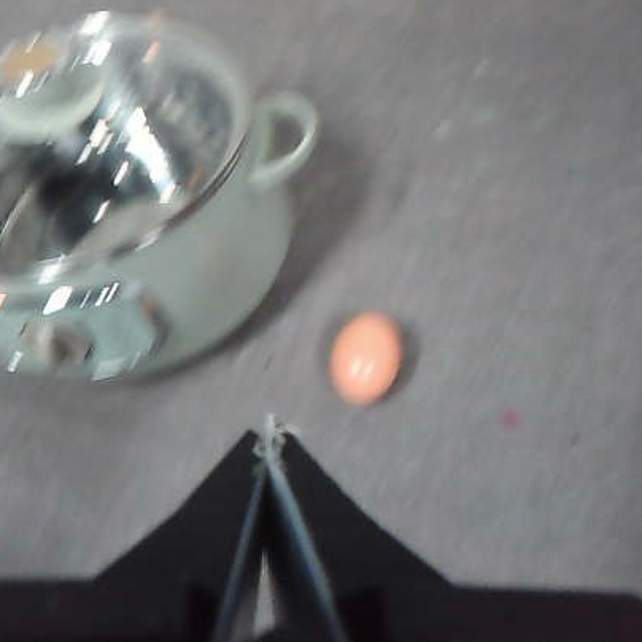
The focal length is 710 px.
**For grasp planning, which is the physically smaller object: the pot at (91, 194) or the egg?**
The egg

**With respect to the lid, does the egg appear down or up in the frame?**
Down

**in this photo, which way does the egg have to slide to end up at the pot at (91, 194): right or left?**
Left

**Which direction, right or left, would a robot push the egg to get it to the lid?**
Left

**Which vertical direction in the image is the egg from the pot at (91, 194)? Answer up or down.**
Down

